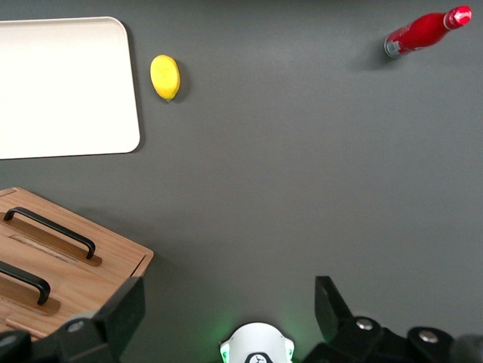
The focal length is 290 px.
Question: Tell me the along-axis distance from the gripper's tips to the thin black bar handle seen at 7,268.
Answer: 24.1 cm from the fingertips.

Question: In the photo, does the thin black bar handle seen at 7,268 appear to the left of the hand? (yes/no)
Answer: yes

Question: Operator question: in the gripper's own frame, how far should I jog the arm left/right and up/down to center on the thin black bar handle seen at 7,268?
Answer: Move the gripper 32.8 cm to the left and 10.2 cm down.

